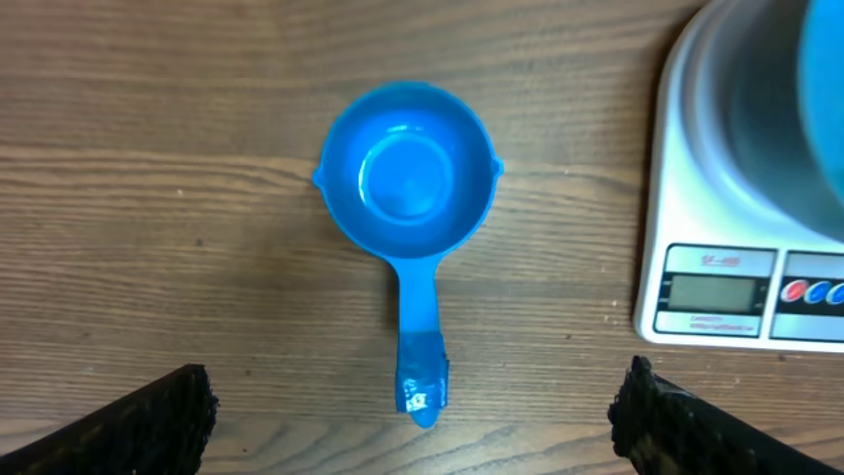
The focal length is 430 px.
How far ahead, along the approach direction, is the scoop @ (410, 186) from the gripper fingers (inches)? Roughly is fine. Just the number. 7
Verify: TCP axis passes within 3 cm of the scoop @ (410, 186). yep
